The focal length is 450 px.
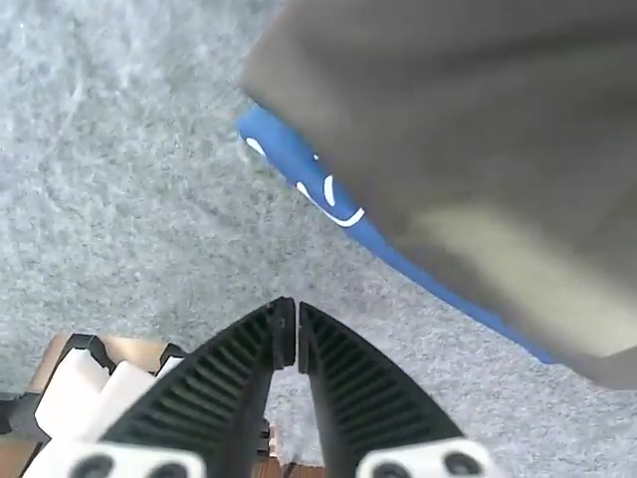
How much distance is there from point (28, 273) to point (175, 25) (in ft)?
0.50

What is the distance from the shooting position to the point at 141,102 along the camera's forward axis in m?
0.19

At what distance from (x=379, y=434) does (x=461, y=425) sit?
0.700 ft

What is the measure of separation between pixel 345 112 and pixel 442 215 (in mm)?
39

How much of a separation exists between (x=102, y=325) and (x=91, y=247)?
1.94 inches

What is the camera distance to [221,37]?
17.7 centimetres

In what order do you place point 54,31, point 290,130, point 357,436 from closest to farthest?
point 357,436
point 290,130
point 54,31

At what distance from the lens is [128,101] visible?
0.623 feet

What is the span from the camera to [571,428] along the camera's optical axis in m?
0.27

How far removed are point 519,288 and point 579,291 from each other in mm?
15

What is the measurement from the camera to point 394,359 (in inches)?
9.82

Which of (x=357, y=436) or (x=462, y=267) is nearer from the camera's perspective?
(x=357, y=436)

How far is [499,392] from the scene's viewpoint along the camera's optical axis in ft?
0.84

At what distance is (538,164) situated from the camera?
0.386 feet

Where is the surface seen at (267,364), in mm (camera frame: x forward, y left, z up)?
(116, 16, -32)

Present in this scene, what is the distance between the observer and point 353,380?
10.0cm

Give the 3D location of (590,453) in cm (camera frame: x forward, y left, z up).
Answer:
(27.6, -16.1, -13.2)

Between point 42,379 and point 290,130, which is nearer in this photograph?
point 290,130

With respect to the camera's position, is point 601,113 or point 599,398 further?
point 599,398

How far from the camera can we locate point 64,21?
17.6cm

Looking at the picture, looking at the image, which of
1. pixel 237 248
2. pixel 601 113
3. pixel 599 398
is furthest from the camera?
pixel 599 398

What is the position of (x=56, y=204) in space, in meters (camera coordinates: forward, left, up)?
(0.215, 0.130, 0.017)

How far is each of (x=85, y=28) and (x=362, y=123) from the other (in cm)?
12.9
